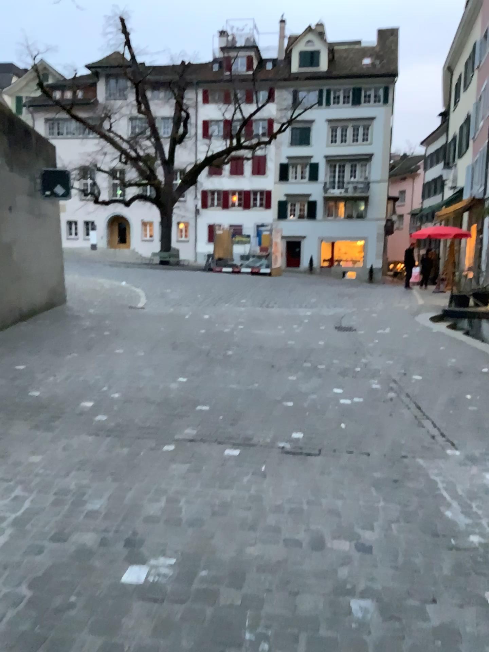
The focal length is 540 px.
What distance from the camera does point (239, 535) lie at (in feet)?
8.22

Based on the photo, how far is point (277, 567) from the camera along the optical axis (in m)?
2.27

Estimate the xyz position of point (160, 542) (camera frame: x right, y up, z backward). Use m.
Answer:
(-0.37, -0.99, -2.40)

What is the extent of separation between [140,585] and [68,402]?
259 cm

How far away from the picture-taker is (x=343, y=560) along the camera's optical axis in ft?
7.73

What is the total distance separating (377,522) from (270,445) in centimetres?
112

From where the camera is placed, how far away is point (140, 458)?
3.36 metres

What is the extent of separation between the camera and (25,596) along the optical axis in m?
2.00

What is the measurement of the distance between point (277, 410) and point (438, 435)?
1.27 m

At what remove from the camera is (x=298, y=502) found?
9.43 feet

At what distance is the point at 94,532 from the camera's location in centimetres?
245

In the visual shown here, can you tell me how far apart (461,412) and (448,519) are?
2.09m

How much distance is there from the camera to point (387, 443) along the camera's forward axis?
388cm

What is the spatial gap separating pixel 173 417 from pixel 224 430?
0.47 meters

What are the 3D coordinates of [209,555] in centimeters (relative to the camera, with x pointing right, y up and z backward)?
(-15, -101, -232)

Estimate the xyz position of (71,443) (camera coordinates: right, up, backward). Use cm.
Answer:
(-112, -81, -356)

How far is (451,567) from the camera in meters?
2.35
